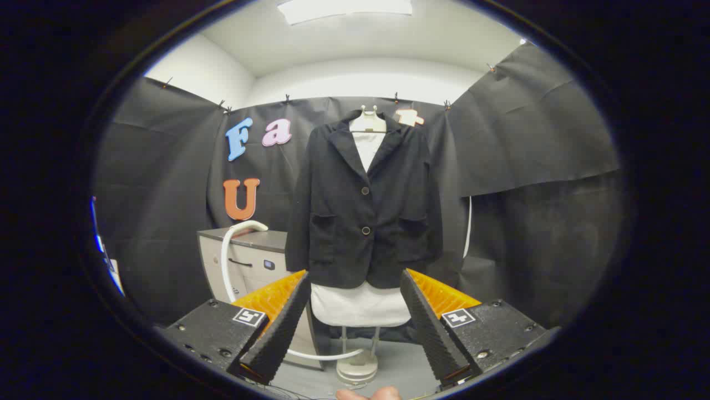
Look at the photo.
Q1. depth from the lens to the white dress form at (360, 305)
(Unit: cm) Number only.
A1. 46.5

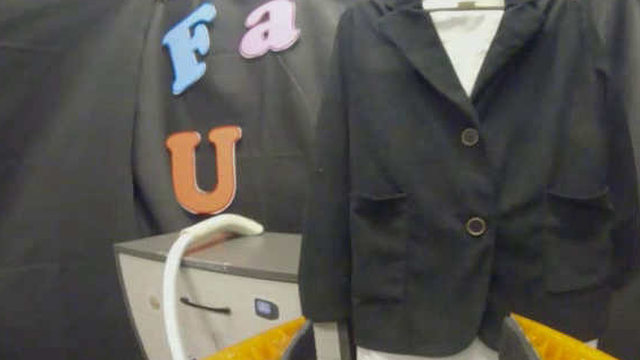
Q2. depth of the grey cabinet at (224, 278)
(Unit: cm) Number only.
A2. 58.6

